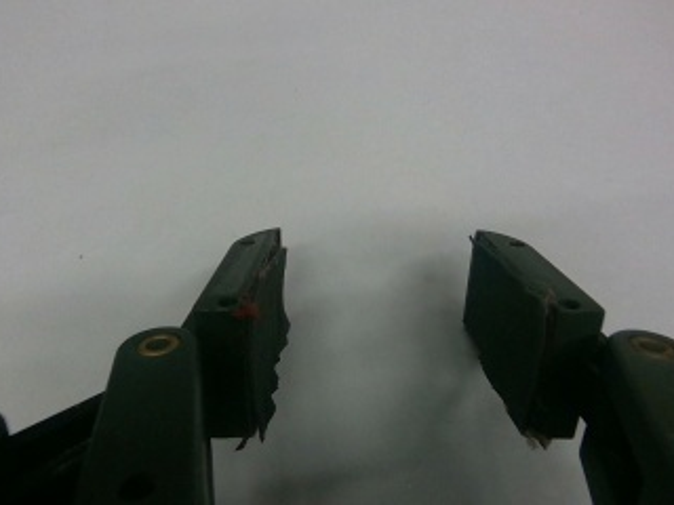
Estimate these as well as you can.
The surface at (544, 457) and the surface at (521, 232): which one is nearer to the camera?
the surface at (544, 457)
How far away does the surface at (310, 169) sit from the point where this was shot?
13.2cm
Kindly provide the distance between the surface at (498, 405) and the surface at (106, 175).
12.3cm
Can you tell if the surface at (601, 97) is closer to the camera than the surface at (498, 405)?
no
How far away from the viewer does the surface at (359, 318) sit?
11.1cm
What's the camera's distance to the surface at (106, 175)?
13.5cm
